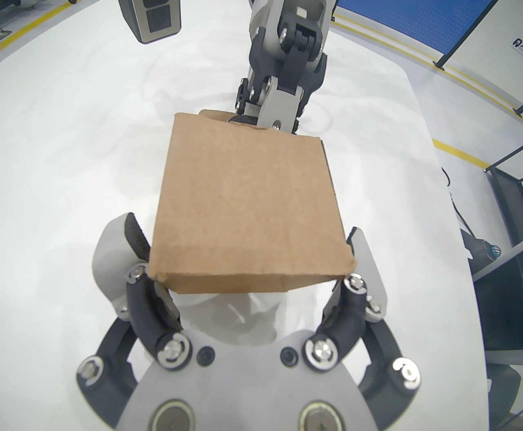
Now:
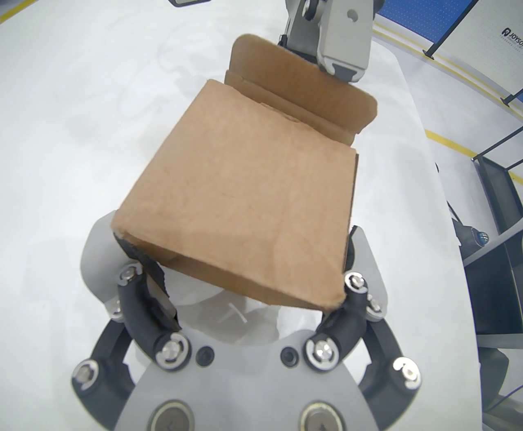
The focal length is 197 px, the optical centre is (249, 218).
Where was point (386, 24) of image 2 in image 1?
[396, 36]
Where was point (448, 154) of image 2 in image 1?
[460, 165]
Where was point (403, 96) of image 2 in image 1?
[410, 108]
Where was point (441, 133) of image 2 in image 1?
[453, 144]
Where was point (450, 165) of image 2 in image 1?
[461, 176]
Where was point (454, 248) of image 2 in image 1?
[463, 262]
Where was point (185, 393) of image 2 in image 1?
on the gripper
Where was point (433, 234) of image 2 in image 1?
[441, 248]
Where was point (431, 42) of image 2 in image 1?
[441, 53]
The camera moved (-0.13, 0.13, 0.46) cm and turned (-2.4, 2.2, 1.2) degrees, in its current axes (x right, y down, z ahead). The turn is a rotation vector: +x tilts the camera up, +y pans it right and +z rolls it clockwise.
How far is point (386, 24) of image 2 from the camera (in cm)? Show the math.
In image 1: (396, 36)
Lens distortion: too large to triangulate
Estimated depth: about 220.9 cm
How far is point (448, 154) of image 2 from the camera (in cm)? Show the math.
In image 1: (460, 165)
Lens distortion: too large to triangulate
Estimated depth: about 134.0 cm
